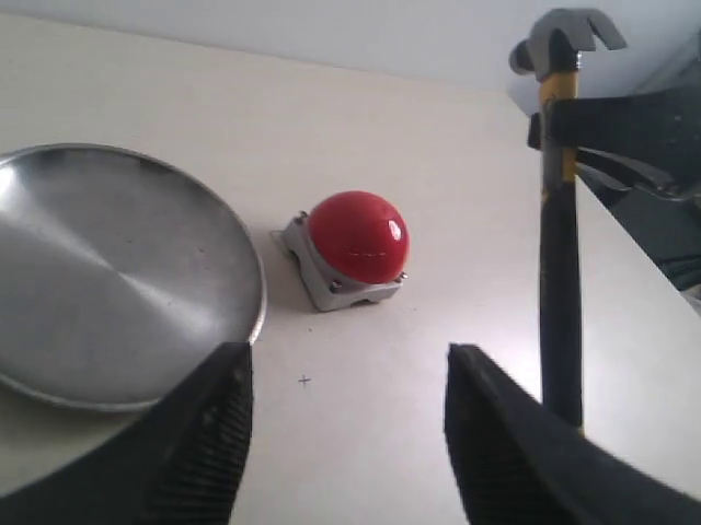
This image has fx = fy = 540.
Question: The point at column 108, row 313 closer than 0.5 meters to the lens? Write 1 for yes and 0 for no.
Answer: 1

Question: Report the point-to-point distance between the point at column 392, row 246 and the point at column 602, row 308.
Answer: approx. 0.399 meters

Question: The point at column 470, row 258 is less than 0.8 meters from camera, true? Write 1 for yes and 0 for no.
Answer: 1

